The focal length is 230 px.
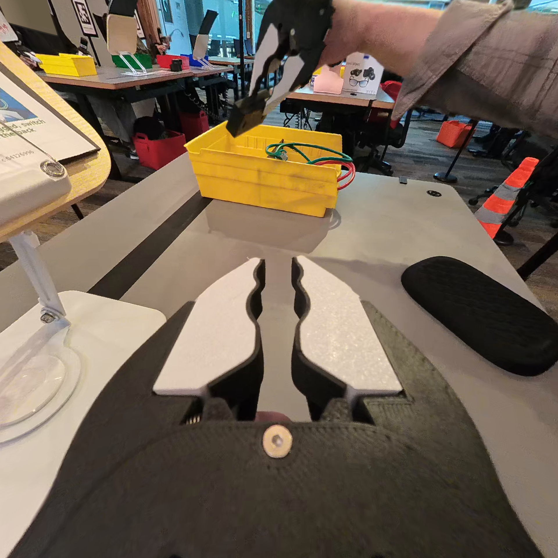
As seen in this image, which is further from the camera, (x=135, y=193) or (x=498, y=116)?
(x=135, y=193)

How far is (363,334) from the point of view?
0.258 ft

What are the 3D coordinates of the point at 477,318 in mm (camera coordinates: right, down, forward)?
(245, 49, 289)

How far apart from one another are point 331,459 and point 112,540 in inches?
1.52

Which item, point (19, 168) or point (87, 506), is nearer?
point (87, 506)

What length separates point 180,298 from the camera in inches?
12.22

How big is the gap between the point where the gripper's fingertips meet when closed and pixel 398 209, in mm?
482

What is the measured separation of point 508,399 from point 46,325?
0.502 metres

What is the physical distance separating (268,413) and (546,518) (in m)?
0.226

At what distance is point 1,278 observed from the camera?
317 mm

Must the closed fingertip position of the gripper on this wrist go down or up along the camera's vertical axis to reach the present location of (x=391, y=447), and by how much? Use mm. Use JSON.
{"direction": "down", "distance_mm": 45}

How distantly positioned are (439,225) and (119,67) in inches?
122.42

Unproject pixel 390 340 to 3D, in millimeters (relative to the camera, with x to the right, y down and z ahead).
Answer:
(36, 20, 77)

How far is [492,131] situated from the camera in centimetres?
377.0

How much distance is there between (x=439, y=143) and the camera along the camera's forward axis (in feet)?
12.621

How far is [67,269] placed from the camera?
1.100ft

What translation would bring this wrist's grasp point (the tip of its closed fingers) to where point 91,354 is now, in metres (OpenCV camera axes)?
(-0.197, 0.090, 0.104)

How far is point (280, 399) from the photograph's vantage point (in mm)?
230

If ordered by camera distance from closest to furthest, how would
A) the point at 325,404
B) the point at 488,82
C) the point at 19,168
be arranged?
the point at 325,404 < the point at 19,168 < the point at 488,82

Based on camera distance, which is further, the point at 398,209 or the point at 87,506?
the point at 398,209

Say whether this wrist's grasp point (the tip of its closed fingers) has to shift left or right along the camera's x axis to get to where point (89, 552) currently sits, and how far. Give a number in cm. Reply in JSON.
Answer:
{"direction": "left", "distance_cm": 3.0}

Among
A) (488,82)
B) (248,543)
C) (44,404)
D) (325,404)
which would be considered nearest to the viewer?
(248,543)

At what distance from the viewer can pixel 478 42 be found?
302mm

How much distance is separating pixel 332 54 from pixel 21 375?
22.03 inches

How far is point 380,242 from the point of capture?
0.427 m

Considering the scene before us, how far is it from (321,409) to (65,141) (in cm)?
31.0

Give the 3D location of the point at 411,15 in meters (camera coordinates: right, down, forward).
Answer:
(0.181, -0.359, 0.319)
